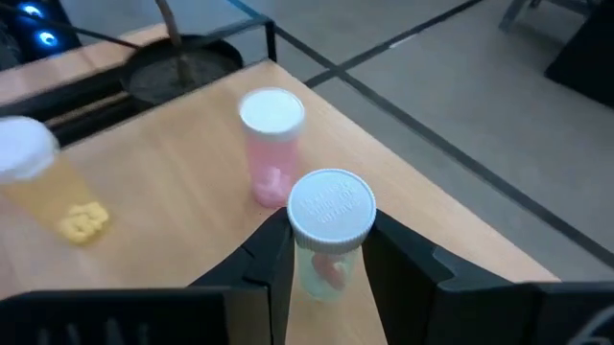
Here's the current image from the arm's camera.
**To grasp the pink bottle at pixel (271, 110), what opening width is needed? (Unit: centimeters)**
The pink bottle at pixel (271, 110): about 2 centimeters.

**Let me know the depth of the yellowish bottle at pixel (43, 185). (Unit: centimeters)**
I'd say 12 centimeters.

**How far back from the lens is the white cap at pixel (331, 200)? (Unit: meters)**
I'd say 0.09 meters.

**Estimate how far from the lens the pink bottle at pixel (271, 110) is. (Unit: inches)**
That's 5 inches.

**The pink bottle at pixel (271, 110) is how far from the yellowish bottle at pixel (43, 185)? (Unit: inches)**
Straight line: 4 inches.

